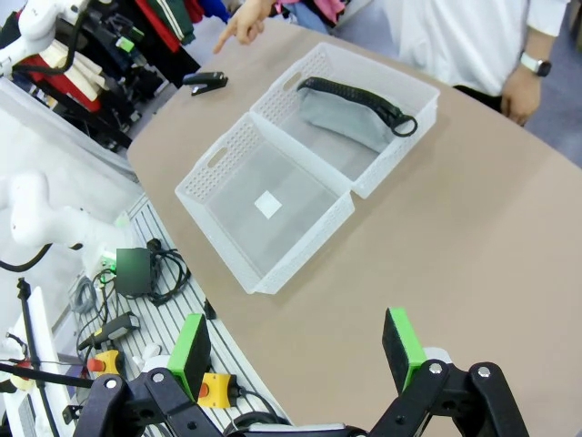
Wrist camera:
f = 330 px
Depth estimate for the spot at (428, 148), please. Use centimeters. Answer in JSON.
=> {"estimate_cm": 50.7}
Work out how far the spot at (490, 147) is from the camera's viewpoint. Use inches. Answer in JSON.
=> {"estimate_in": 18.1}
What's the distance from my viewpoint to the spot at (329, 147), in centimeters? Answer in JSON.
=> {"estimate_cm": 59.1}
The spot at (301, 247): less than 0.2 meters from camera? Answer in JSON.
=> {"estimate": false}
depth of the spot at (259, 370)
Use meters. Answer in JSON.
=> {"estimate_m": 0.490}
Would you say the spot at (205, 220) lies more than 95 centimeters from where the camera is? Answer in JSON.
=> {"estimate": false}
